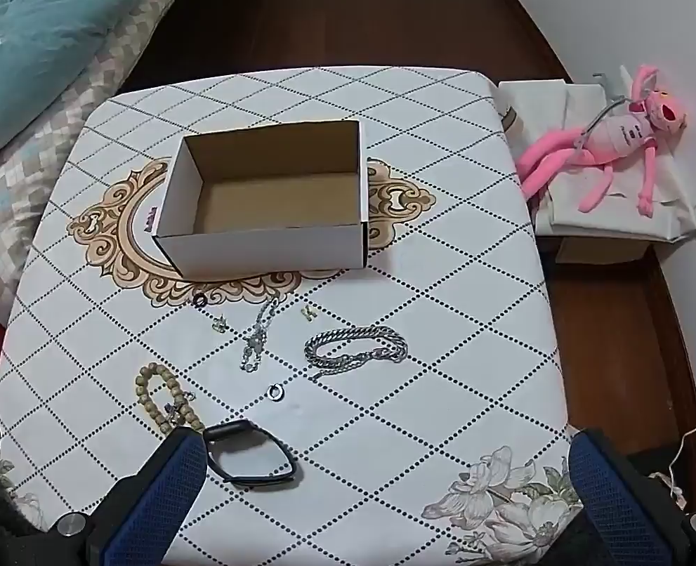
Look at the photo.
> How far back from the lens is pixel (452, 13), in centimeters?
137.0 centimeters
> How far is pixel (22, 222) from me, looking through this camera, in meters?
0.448 meters
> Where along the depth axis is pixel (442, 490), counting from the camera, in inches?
11.6 inches
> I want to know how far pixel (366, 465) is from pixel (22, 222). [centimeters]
51.5 centimeters
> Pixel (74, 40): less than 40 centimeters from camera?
nope
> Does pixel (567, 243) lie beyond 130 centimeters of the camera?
nope
